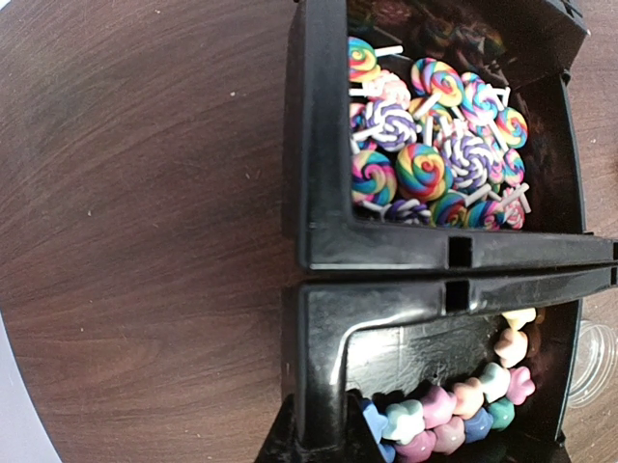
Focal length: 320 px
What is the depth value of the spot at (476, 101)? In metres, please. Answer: About 0.151 m.
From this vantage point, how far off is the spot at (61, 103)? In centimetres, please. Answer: About 19.3 cm.
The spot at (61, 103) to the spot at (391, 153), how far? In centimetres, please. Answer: About 25.9 cm.
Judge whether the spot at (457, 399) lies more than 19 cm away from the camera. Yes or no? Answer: No.
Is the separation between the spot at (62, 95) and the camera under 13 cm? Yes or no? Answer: No.
